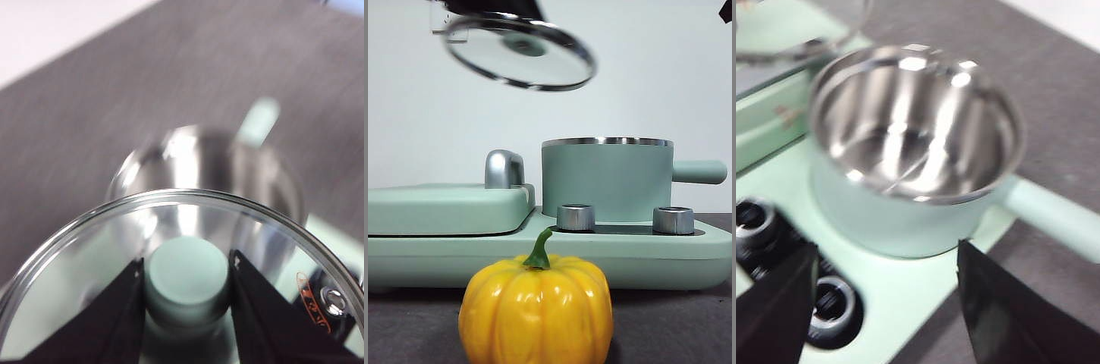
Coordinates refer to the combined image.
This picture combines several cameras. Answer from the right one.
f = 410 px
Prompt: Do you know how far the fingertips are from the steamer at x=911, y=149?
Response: Close to 24.6 cm.

